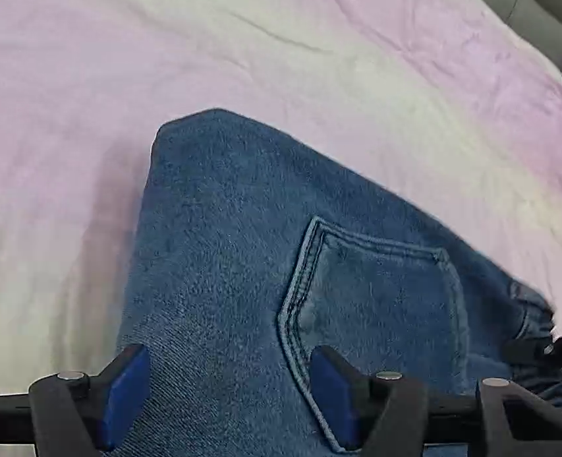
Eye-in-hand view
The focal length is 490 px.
Q1. How much farther than point [541, 436] is point [339, 66] from the camera? Roughly is fine.
A1. 18 inches

Q2. Can you measure point [522, 238] to point [541, 436]? Roughly is fine.
A2. 22 inches

Q3. Looking from the camera, how much further away is point [530, 204] than point [238, 84]? Roughly is fine.
A3. 9 inches

Q4. Is it point [137, 12] or point [522, 238] that's closer to the camera?
A4. Point [137, 12]

Q5. distance camera point [506, 118]
Roughly is fine.
A5. 29 inches

